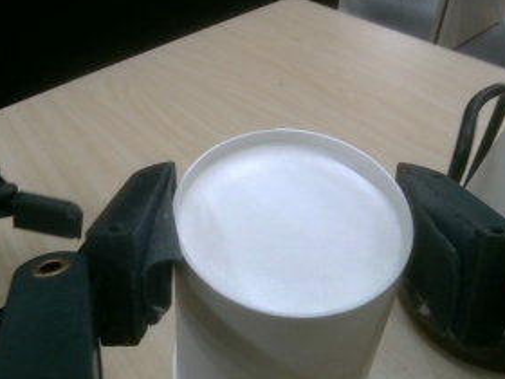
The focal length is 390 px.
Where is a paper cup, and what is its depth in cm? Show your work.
Pixel: (293, 213)
Opposite edges: (182, 253), (407, 256)
Span in the image = sqrt((407 - 182)^2 + (256 - 253)^2) = 225 px
Real span ≈ 4.5 cm
Distance from the camera = focal length * real span / span in the image = 390 * 4.5 / 225 = 7.8 cm
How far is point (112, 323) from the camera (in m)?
0.071
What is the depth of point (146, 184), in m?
0.086
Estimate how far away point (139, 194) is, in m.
0.082
